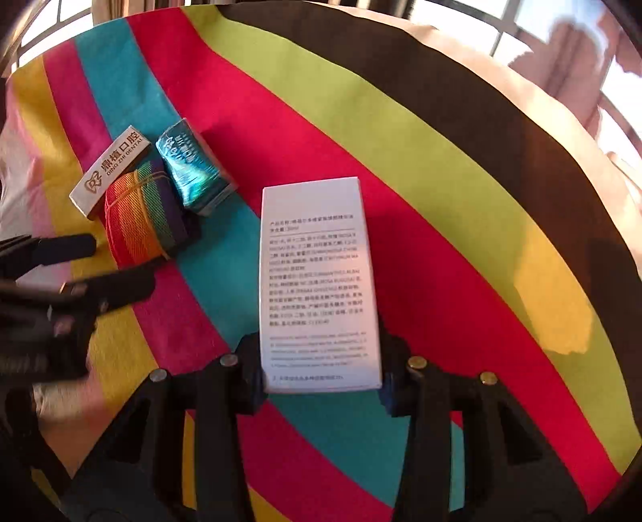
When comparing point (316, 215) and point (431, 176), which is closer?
point (316, 215)

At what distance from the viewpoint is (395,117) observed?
13.0 cm

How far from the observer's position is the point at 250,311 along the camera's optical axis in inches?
4.92

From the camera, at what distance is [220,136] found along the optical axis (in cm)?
14.7

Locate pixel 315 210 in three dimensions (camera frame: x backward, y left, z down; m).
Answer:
(-0.093, 0.004, -0.019)

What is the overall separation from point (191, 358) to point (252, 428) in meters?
0.054

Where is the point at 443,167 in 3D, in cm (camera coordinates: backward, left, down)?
(-12.6, -6.9, -5.4)

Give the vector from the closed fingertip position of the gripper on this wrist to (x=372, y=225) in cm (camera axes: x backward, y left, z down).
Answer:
(-0.2, -2.5, -5.5)

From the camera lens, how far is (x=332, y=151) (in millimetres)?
139

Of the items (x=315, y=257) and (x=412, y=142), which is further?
(x=412, y=142)

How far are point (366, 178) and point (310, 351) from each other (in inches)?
3.94

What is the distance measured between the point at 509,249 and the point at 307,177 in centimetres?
12.8

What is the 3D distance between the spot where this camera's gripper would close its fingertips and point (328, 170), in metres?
0.089

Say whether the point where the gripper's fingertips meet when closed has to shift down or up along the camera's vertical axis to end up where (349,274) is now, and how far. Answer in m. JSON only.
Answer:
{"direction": "up", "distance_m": 0.032}

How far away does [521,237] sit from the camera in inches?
4.46

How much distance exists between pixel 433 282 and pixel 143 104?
27.9cm

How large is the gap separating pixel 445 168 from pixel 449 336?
0.313ft

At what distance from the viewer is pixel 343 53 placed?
13.3cm

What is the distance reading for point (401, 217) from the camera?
13.1 centimetres

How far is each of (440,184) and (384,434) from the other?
0.146 m

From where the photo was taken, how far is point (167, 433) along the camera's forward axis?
0.046 metres

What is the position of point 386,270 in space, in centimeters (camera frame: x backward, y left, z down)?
(-12.7, -3.2, 0.5)

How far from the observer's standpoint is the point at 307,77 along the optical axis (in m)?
0.142

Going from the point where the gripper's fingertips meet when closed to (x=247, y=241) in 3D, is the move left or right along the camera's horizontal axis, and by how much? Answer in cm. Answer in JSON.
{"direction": "left", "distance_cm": 4.4}
